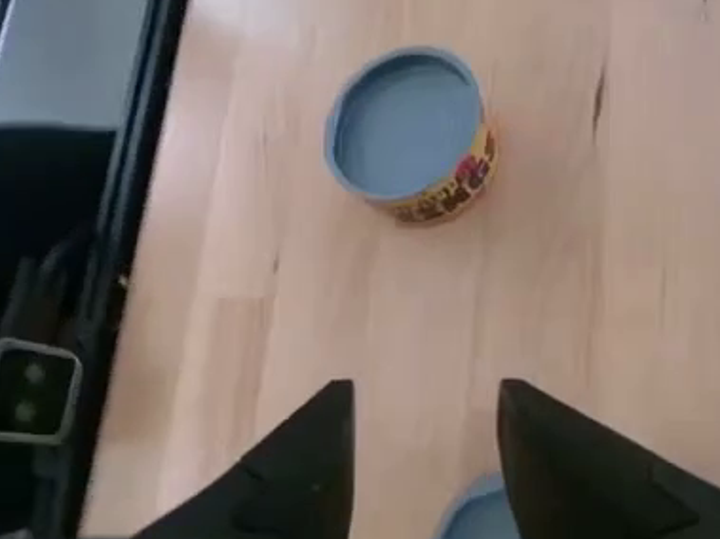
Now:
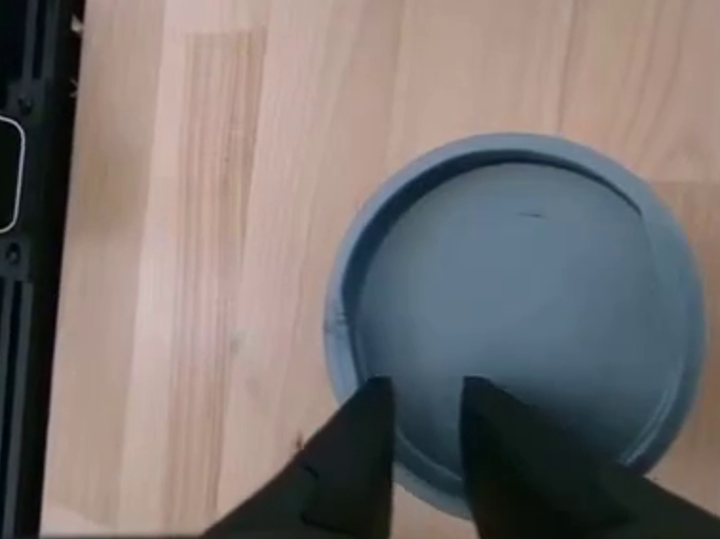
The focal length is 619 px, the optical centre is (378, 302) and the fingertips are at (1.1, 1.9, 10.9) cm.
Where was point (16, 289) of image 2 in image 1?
[51, 483]
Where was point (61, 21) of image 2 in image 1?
[113, 278]
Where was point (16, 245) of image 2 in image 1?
[54, 449]
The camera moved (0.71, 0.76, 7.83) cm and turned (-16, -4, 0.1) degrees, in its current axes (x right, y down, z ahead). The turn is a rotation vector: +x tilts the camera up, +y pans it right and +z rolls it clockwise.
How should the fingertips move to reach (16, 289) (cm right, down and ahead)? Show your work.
Match in image 1: (51, 483)
Lens distortion: small
Corrected for the turn = (51, 483) rotated by (16, 4, -0.1) degrees = (116, 303)
Parallax in x = 116 − 16 = 100 px
Pixels from centre = 116 − 378 = -262 px
Depth = (focal length × move right − pixels from centre × move ahead) / parallax = (619 × 0.71 − (-262) × 7.83) / 100 = (439.49 − (-2051.46)) / 100 = 2490.95 / 100 = 24.9 cm
Right of the camera = (x − centre x) × depth / focal length = (16 − 378) × 24.9 / 619 = -14.6 cm
Down from the camera = (y − centre y) × depth / focal length = (289 − 302) × 24.9 / 619 = -0.5 cm
From the fingertips = (right, down, depth) − fingertips = (-14.6, -0.5, 24.9) − (1.1, 1.9, 10.9) = (-15.7, -2.4, 14.0) cm
Between the fingers? no
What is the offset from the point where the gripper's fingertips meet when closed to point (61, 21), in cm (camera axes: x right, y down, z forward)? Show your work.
Match in image 1: (113, 278)
Lens distortion: small
Corrected for the turn = (113, 278) rotated by (16, 4, -0.1) degrees = (151, 102)
Parallax in x = 151 − 61 = 90 px
Pixels from centre = 151 − 378 = -227 px
Depth = (focal length × move right − pixels from centre × move ahead) / parallax = (619 × 0.71 − (-227) × 7.83) / 90 = (439.49 − (-1777.41)) / 90 = 2216.9 / 90 = 24.6 cm
Right of the camera ≈ -12.7 cm
Down from the camera ≈ -11.3 cm
From the fingertips = (right, down, depth) − fingertips = (-12.7, -11.3, 24.6) − (1.1, 1.9, 10.9) = (-13.8, -13.2, 13.7) cm
Between the fingers? no
